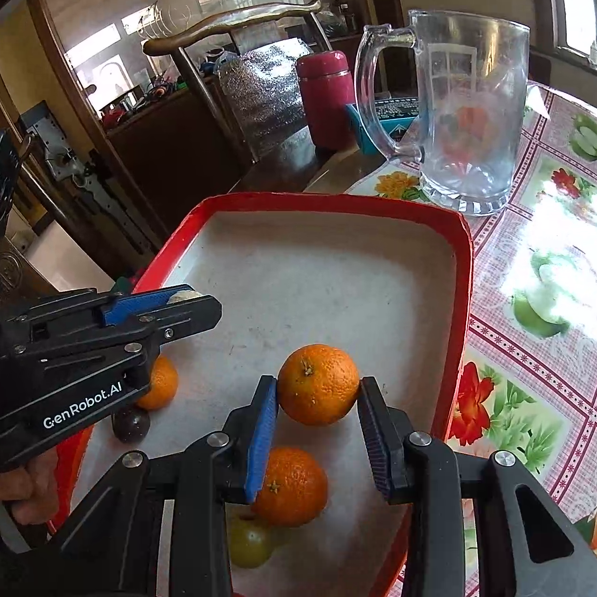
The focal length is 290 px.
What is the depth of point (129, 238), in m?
0.913
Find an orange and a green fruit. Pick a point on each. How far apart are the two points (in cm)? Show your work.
Orange: pixel (317, 383), depth ≈ 10.8 cm
Green fruit: pixel (250, 541), depth ≈ 9.0 cm
Difference in the image plane ≈ 7.4 cm
Depth difference = 10.8 − 9.0 = 1.8 cm
Total distance = √(difference in the image plane² + depth difference²) = √(7.4² + 1.8²) = 7.6 cm
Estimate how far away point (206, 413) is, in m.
0.150
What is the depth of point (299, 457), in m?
0.106
